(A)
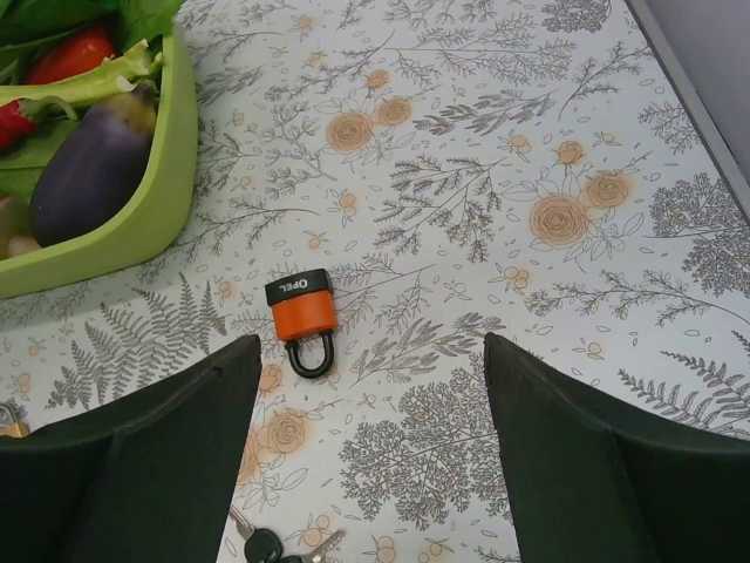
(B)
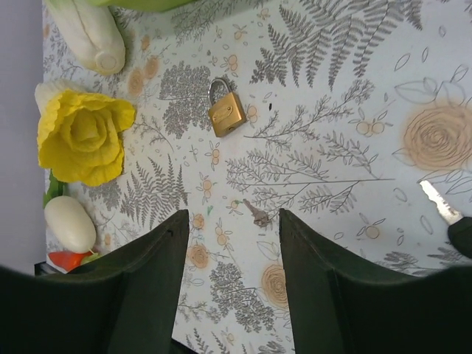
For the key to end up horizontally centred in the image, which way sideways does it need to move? Left.
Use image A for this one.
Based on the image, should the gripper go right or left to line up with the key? Left.
